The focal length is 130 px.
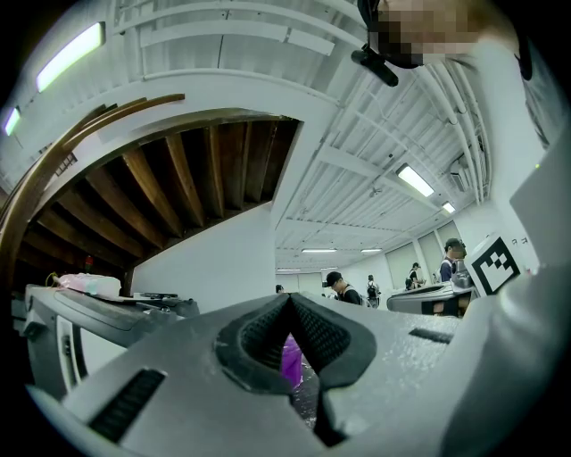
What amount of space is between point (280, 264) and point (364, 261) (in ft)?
13.19

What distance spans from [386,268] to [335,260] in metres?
2.36

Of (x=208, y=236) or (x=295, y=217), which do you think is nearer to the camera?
(x=208, y=236)

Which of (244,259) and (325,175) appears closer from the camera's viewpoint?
(244,259)

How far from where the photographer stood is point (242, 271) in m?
1.58

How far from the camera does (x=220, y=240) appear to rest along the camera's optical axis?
1607 millimetres

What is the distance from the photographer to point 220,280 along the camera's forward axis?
1.44 meters

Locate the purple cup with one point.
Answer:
[292,361]

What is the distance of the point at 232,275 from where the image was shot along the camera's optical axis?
59.67 inches

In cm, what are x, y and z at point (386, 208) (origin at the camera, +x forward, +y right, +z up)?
(267.8, 229.7, 43.6)

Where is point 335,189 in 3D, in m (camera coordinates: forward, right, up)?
(2.114, 0.809, 0.624)

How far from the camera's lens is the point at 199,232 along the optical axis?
59.59 inches

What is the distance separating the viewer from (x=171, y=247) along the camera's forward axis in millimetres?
1328

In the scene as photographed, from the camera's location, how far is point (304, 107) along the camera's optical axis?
836 mm

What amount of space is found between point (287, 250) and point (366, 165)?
3359 mm

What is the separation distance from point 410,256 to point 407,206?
3.17 m

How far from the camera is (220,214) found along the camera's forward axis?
5.214ft
